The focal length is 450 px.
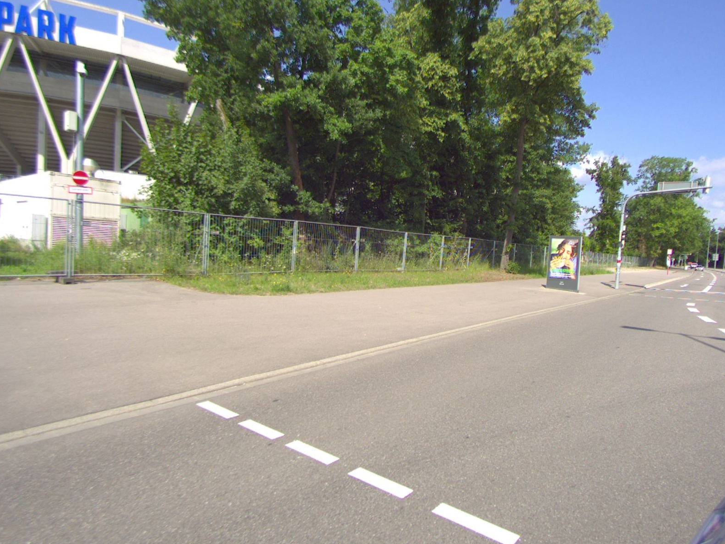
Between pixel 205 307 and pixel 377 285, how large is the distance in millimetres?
7414

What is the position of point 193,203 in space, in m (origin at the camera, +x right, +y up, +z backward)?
(-5.55, 2.19, -15.16)

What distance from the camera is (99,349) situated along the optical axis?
19.9 ft

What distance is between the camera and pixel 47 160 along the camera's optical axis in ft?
230

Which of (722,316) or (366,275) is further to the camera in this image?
(366,275)

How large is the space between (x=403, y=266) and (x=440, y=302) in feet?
30.9

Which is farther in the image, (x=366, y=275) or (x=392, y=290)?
(x=366, y=275)

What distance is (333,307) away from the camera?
10.4 metres

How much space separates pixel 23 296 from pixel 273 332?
5.62m

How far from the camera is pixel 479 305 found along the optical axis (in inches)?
495

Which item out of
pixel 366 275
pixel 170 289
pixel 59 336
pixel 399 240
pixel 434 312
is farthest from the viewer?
pixel 399 240

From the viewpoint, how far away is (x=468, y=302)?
13.0 m

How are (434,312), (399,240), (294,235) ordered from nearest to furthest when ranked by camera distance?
1. (434,312)
2. (294,235)
3. (399,240)

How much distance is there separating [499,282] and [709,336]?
12.0 meters

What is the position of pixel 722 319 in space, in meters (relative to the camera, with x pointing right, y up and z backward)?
(9.82, -1.25, -12.06)

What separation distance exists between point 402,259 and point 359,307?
13.3 meters

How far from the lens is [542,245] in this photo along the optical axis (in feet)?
131

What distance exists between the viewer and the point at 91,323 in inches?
296

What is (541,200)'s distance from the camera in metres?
35.4

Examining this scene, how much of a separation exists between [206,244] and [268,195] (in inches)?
186

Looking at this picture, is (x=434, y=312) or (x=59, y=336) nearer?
(x=59, y=336)

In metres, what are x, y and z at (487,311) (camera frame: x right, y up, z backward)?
(3.20, -0.97, -11.50)

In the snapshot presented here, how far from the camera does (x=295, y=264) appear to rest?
16624mm
